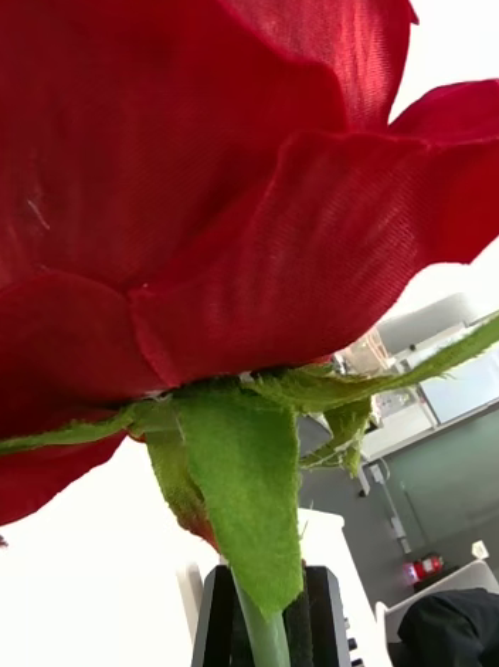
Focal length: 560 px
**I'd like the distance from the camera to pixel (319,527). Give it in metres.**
roughly 0.744 metres

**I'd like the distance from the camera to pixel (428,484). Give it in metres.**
roughly 5.298 metres

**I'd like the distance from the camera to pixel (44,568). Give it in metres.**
roughly 0.442 metres

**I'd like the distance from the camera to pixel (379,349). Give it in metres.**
roughly 3.004 metres

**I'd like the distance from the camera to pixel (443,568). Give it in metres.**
roughly 5.017 metres

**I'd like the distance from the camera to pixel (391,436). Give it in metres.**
roughly 5.088 metres

